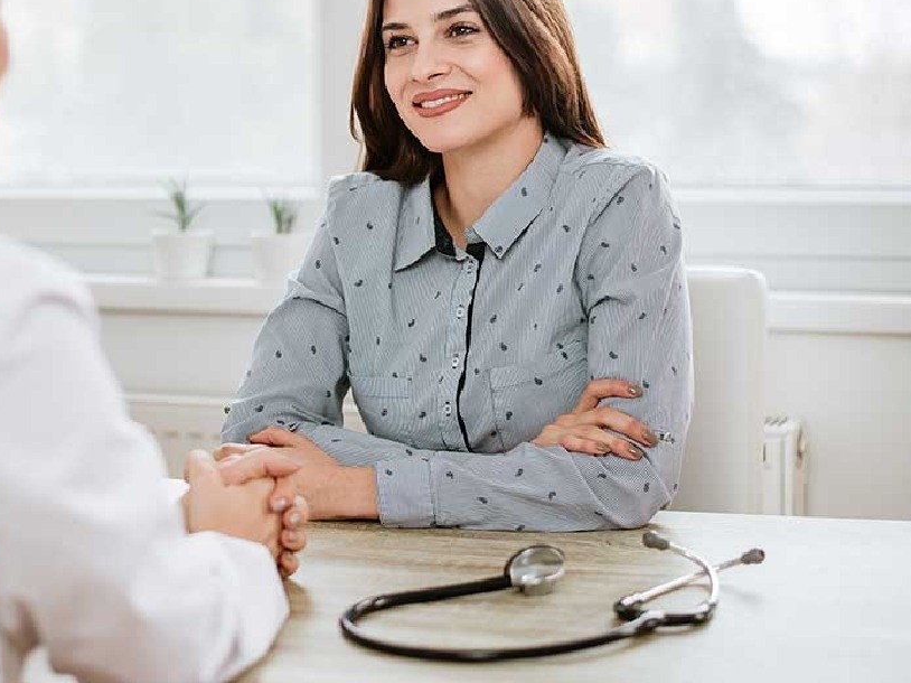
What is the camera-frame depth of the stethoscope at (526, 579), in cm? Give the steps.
Edge pixels: (341, 614), (761, 563)
Real size across the view ~ 32.4 cm
Size in the image = sqrt((761 - 341)**2 + (614 - 563)**2) = 423 px
Focal length ~ 1500 px
Depth = focal length * real size / size in the image = 1500 * 32.4 / 423 = 114.9 cm
